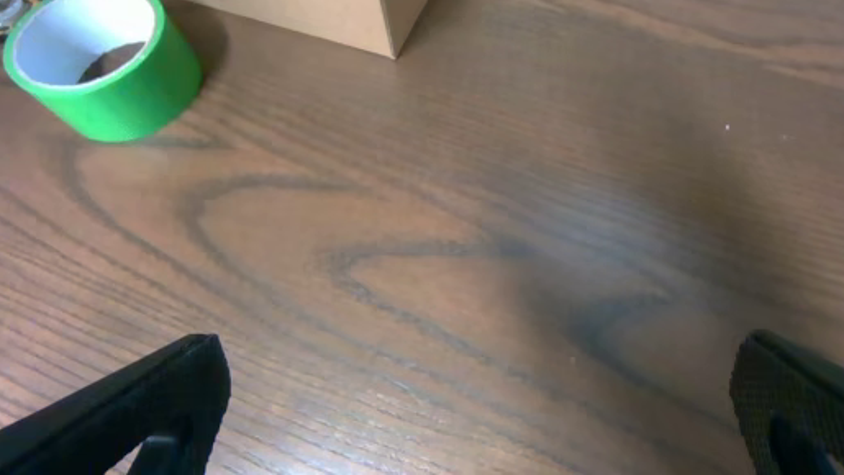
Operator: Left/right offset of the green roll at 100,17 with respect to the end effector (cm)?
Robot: Left 24.4 cm
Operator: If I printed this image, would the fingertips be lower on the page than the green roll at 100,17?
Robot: Yes
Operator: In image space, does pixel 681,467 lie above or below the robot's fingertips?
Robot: Below
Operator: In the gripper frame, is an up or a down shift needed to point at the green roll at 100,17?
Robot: Up
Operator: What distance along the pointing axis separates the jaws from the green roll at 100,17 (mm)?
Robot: 278 mm
